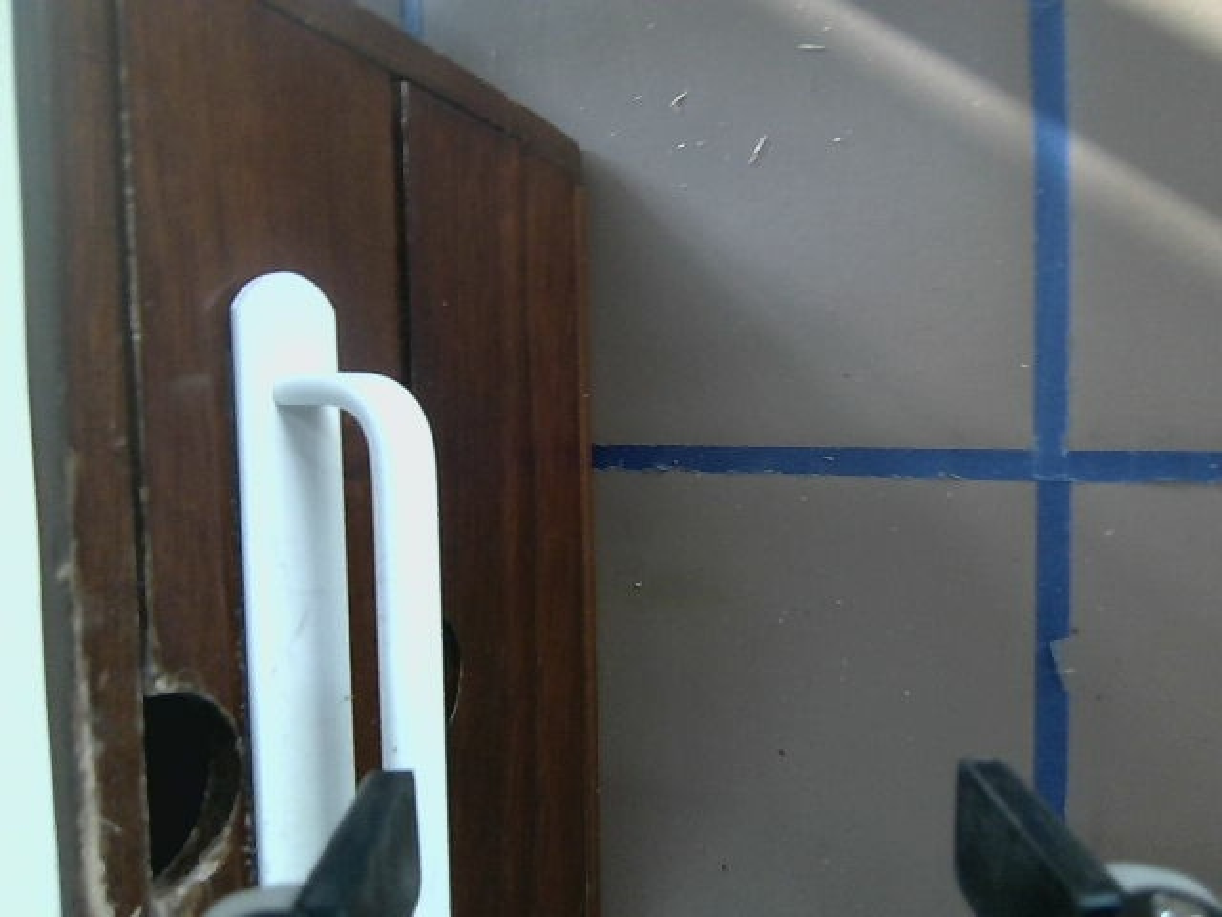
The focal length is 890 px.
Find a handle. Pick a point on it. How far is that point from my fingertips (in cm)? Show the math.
Where the fingertips would meet: at (681, 781), depth ≈ 16.0 cm
Handle: at (291, 390), depth ≈ 18.3 cm
Forward = object depth - fingertip depth = 18.3 - 16.0 = 2.3 cm
Right of the fingertips ≈ -7.9 cm
Down from the fingertips ≈ -7.3 cm
Total distance = sqrt(forward^2 + right^2 + down^2) = sqrt(2.3^2 + (-7.9)^2 + (-7.3)^2) = 11.0 cm
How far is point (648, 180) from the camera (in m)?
0.326
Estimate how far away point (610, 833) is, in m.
0.346
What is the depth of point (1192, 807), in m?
0.264
